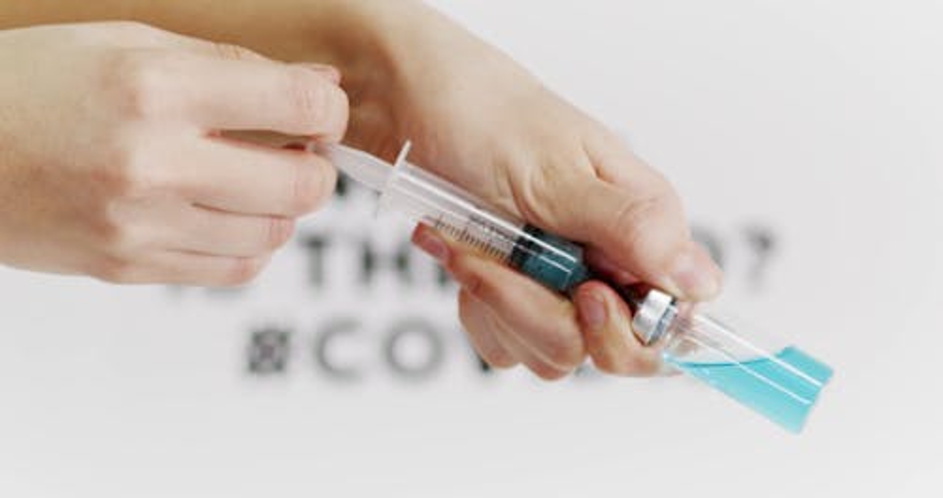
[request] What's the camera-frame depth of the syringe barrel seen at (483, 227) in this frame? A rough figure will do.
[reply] Approximately 460 millimetres.
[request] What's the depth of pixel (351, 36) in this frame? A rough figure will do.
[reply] Approximately 511 millimetres.
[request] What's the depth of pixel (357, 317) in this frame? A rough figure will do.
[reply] Approximately 652 millimetres.
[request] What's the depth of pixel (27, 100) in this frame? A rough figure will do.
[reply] Approximately 397 millimetres.
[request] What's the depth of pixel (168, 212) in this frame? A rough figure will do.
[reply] Approximately 408 millimetres.
